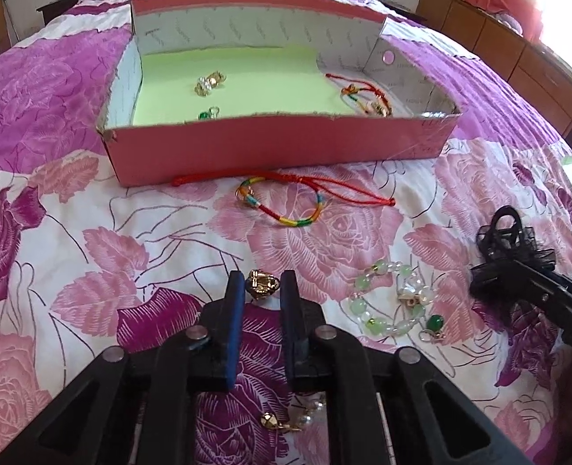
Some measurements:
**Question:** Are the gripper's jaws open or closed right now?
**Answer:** Slightly open

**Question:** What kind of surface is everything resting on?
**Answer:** It's all lying on a white fabric with a pink and purple floral print.

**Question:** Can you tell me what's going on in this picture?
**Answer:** A black gripper reaches toward a small gold trinket, with beaded and corded jewelry scattered around and an open pink box holding more pieces behind it.

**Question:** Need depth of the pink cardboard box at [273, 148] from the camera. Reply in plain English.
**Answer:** The camera sees the pink cardboard box at [273, 148] at a depth of 0.154 metres.

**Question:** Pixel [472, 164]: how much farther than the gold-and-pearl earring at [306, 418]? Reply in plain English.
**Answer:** The additional distance from the camera to pixel [472, 164], beyond the gold-and-pearl earring at [306, 418], is 0.128 metres.

